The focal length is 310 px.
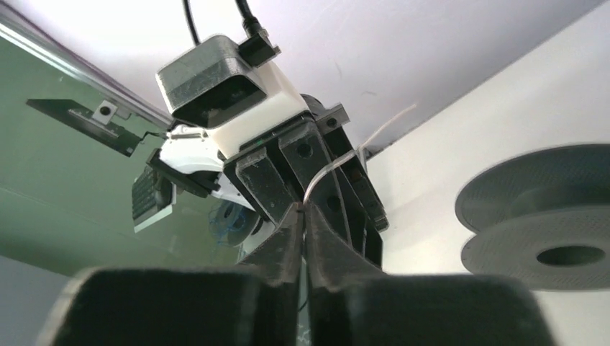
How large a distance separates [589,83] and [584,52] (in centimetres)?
7.3

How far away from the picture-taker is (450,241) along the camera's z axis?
527 millimetres

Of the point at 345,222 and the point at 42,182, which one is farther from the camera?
the point at 42,182

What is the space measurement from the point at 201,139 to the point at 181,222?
1464mm

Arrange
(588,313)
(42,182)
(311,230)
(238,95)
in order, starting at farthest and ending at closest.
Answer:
(42,182)
(588,313)
(238,95)
(311,230)

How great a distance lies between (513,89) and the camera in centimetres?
58.3

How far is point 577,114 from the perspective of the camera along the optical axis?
472 millimetres

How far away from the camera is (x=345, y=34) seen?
65.6cm

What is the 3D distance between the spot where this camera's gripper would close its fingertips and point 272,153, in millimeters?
41

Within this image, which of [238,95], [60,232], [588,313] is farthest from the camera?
[60,232]

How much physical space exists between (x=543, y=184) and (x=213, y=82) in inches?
13.01

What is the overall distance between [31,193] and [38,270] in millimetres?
577

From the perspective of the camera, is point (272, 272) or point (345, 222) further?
point (345, 222)

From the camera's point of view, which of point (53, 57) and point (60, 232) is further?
point (60, 232)

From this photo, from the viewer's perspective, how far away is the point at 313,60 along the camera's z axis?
70.1 centimetres

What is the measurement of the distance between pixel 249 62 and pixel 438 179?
1.798 ft

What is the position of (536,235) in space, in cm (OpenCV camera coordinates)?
(21.1, 5.7, 28.2)

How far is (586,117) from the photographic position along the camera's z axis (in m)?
0.461

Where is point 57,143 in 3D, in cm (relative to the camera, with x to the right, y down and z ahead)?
(-104.2, -12.6, 127.6)

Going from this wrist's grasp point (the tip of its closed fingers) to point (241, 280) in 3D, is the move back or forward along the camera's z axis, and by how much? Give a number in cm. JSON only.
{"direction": "back", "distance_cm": 11.7}

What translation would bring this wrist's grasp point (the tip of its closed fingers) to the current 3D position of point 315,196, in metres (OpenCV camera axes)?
(0.006, -0.004, 0.020)

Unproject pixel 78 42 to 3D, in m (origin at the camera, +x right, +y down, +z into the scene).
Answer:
(-0.512, -0.290, 0.683)

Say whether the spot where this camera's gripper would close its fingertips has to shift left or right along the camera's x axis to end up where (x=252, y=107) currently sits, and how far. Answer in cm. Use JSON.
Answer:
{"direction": "left", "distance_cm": 2.9}

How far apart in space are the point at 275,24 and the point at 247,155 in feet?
1.832

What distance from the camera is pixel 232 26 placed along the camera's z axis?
2.091 feet

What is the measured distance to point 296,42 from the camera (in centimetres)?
67.3

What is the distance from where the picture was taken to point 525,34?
638 mm
